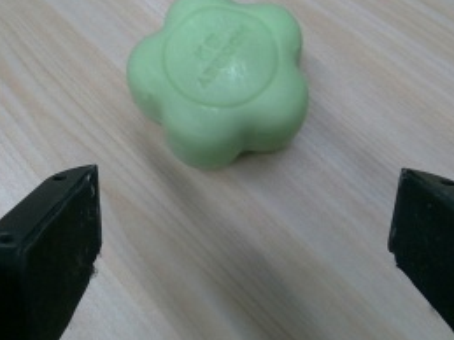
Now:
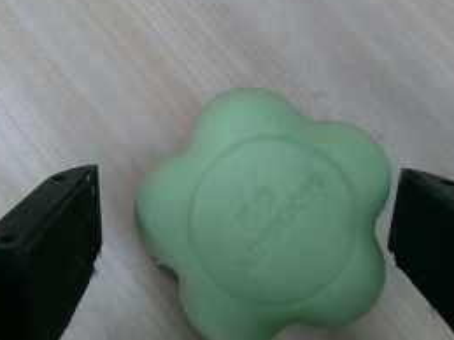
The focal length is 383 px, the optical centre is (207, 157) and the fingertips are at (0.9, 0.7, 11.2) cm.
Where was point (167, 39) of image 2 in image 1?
[147, 1]
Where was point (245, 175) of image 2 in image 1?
[198, 29]
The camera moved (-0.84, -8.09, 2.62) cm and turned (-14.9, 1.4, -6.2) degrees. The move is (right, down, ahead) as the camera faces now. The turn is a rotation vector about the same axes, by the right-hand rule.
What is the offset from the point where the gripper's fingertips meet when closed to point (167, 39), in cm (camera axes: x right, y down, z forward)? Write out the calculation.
Match in image 1: (147, 1)
Lens distortion: small
Without the rotation = (147, 1) rotated by (14.9, -1.4, 6.2) degrees = (153, -141)
Parallax in y = -141 - 39 = -180 px
Pixels from centre = -141 - 157 = -298 px
Depth = (focal length * move down - pixels from centre * move ahead) / parallax = (383 * (-8.09) - (-298) * 2.62) / (-180) = (-3098.47 - (-780.76)) / (-180) = -2317.71 / (-180) = 12.9 cm
Right of the camera = (x - centre x) * depth / focal length = (167 - 207) * 12.9 / 383 = -1.3 cm
Down from the camera = (y - centre y) * depth / focal length = (39 - 157) * 12.9 / 383 = -4.0 cm
Offset = (right, down, depth) - fingertips = (-1.3, -4.0, 12.9) - (0.9, 0.7, 11.2) = (-2.2, -4.7, 1.7) cm
Would the fingertips close on that exact spot? no
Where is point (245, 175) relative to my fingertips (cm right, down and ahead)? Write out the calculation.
Match in image 1: (198, 29)
Lens distortion: small
Without the rotation = (198, 29) rotated by (14.9, -1.4, 6.2) degrees = (208, -96)
Parallax in y = -96 - 175 = -271 px
Pixels from centre = -96 - 157 = -253 px
Depth = (focal length * move down - pixels from centre * move ahead) / parallax = (383 * (-8.09) - (-253) * 2.62) / (-271) = (-3098.47 - (-662.86)) / (-271) = -2435.61 / (-271) = 9.0 cm
Right of the camera = (x - centre x) * depth / focal length = (245 - 207) * 9.0 / 383 = 0.9 cm
Down from the camera = (y - centre y) * depth / focal length = (175 - 157) * 9.0 / 383 = 0.4 cm
Offset = (right, down, depth) - fingertips = (0.9, 0.4, 9.0) - (0.9, 0.7, 11.2) = (0.0, -0.3, -2.2) cm
Would the fingertips close on that exact spot? yes
